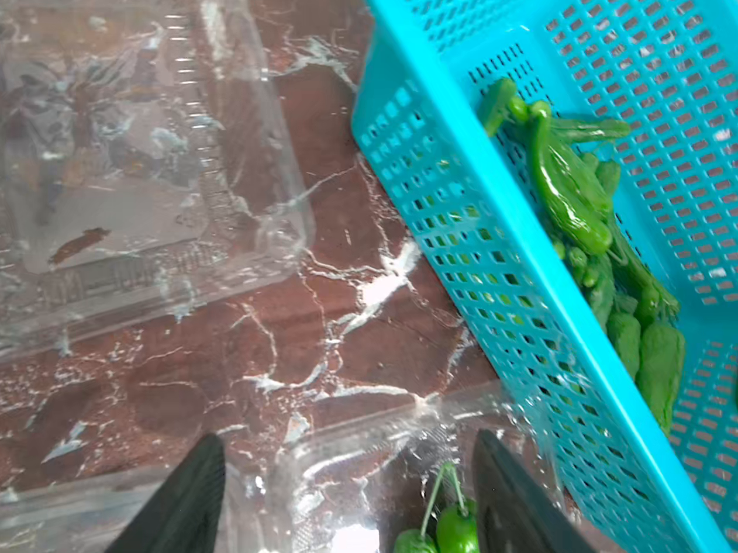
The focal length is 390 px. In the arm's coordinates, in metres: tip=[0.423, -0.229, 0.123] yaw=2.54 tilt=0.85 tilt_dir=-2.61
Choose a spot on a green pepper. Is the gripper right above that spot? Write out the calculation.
Green pepper: pixel (575, 217)
Going straight down, the gripper lands at: (251, 397)
Gap right in the image ≈ 0.189 m
Gap up in the image ≈ 0.094 m
Image right, in the arm's axes = (cos(yaw), sin(yaw)) = (cos(2.54), sin(2.54)) = (-0.824, 0.566)
Image up, in the arm's axes = (-sin(yaw), cos(yaw)) = (-0.566, -0.824)
Move = gap right × image right + gap up × image up = 0.189 × (-0.824, 0.566) + 0.094 × (-0.566, -0.824) = (-0.209, 0.030) m
Goal = tip + move = (0.423, -0.229) + (-0.209, 0.030) = (0.214, -0.199) m
Distance to move = √((-0.209)² + 0.030²) = 0.211 m
Lined up (within 0.02 m)? 0.211 ≥ 0.02, so no
